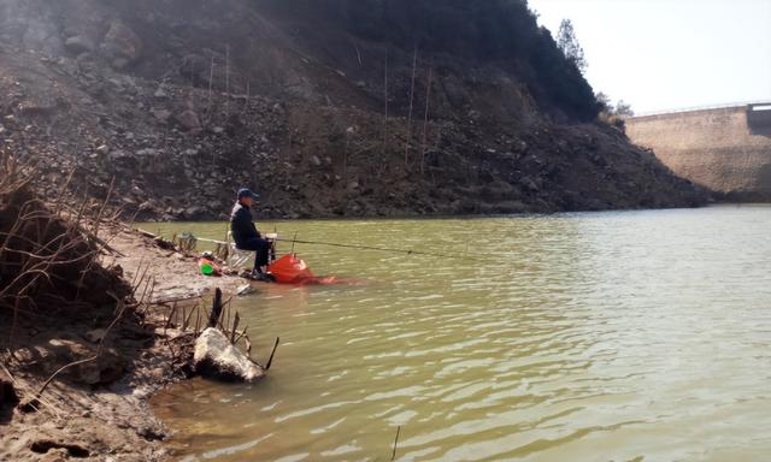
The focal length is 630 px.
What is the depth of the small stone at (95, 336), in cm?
519.9
